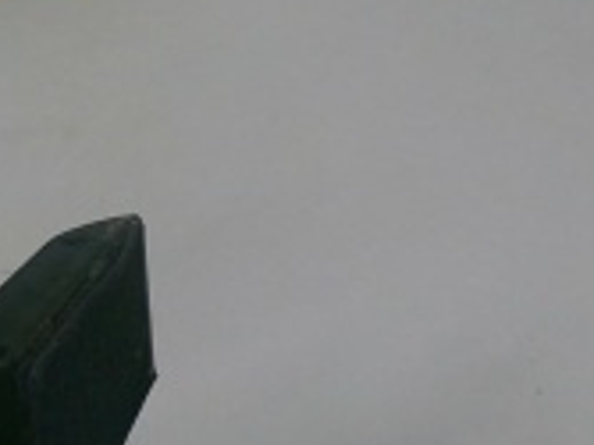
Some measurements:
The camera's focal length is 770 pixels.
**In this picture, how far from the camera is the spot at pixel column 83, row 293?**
8.0 cm.

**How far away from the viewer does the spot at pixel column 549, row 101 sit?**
33.0 cm.

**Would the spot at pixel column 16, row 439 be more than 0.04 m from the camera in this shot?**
Yes.

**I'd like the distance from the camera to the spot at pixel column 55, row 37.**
36.1 cm.

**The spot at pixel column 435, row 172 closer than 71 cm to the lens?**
Yes.

